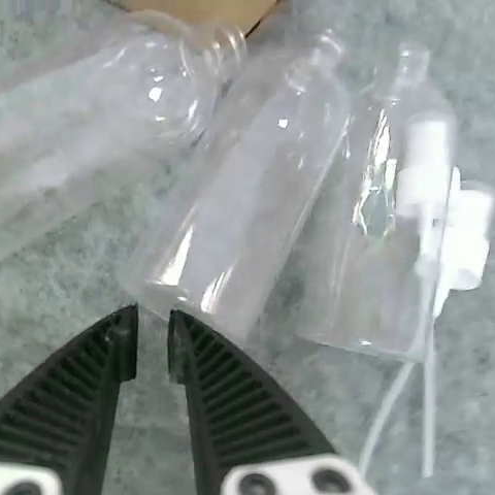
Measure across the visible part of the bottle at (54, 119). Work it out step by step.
Physical span ≈ 5.0 cm
Endpoints: (28, 61), (93, 201)
Span in pixels = √((93 − 28)² + (201 − 61)²) = 154 px
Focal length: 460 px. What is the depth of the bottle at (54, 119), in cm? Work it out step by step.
Depth = focal length × physical span / span in pixels = 460 × 5.0 / 154 = 14.9 cm
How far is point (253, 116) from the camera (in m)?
0.177
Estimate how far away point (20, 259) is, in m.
0.147
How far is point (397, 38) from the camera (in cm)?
20.3
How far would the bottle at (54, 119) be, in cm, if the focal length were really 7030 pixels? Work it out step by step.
Depth = focal length × physical span / span in pixels = 7030 × 5.0 / 154 = 228.2 cm
